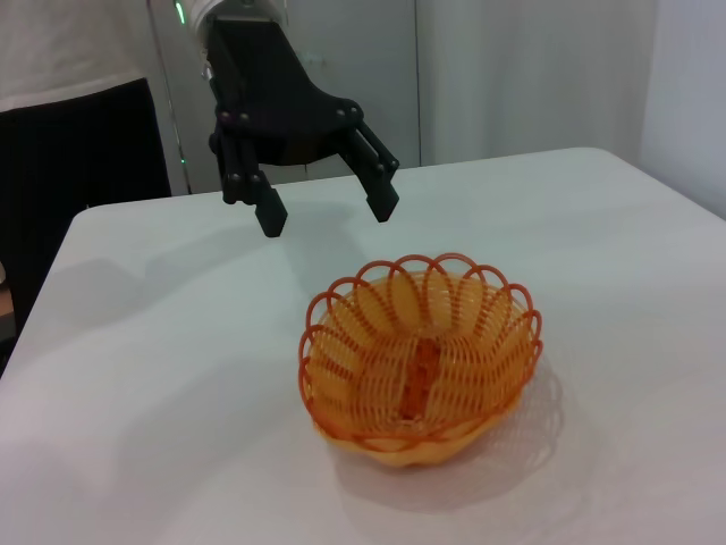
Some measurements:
point [511, 61] distance from viewpoint:
112.2 centimeters
point [416, 50] range from camera:
156.3 centimeters
sensor-to-point [589, 80] distance:
91.7 centimeters
depth to point [470, 89]:
131.1 centimeters
depth difference (point [416, 18] farther than point [191, 410]):
108.0 centimeters
depth reading for point [600, 525]:
35.4 centimeters
